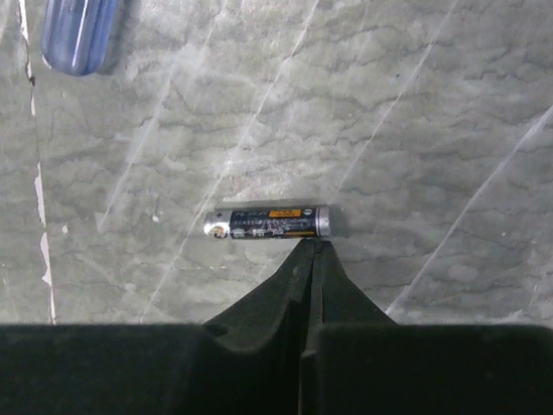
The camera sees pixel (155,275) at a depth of 6.8 in.
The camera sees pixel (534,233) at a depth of 5.3 in.
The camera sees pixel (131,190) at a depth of 6.3 in.
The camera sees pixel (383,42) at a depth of 4.8 in.
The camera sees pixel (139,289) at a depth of 6.9 in.
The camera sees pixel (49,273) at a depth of 7.1 in.
